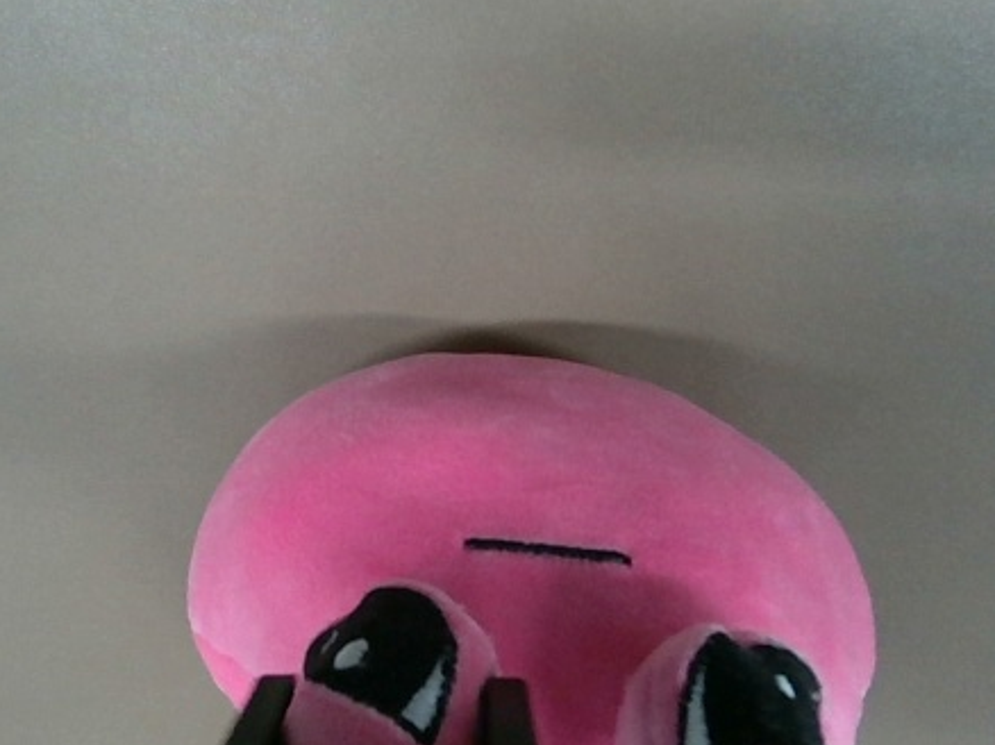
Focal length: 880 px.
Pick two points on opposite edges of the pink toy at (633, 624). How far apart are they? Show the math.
Real size: about 16.6 cm
Endpoints: (212, 672), (869, 598)
Apparent size = sqrt((869 - 212)^2 + (672 - 598)^2) = 661 px
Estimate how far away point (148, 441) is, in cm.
31.4
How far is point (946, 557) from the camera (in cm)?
31.2
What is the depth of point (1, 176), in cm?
28.0
